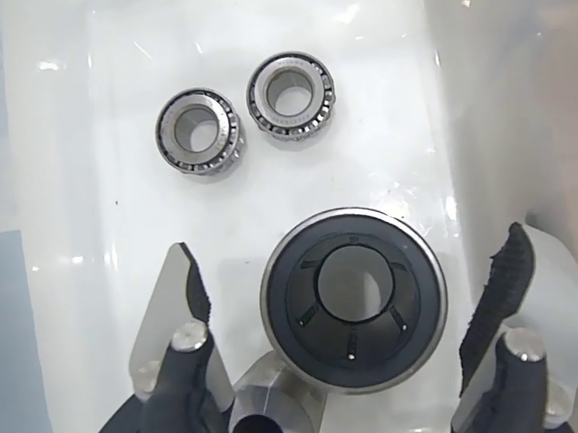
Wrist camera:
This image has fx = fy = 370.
Q1. how far away is the bearing at (293, 73) from the camera in this shot
A1. approximately 159 mm

Q2. how wide would u say the bearing at (293, 73) is
A2. approximately 38 mm

